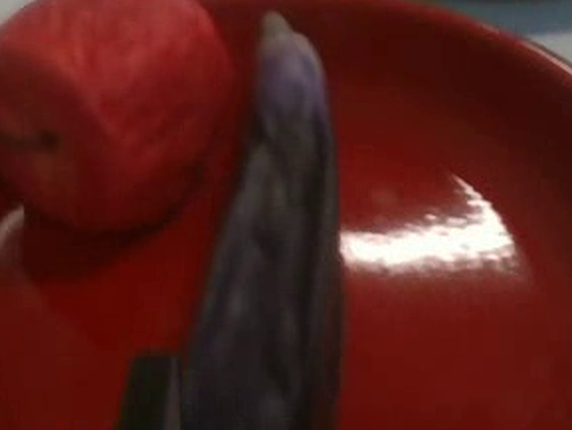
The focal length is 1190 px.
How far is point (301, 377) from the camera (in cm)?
26.9
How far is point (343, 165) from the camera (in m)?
0.380
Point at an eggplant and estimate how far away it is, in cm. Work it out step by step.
Location: (268, 284)
Opposite edges: (211, 258), (340, 279)
Apparent size = sqrt((340 - 211)**2 + (279 - 258)**2) = 131 px
Actual size ~ 3.3 cm
Distance from the camera = focal length * actual size / apparent size = 1190 * 3.3 / 131 = 30.0 cm
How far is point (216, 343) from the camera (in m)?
0.277
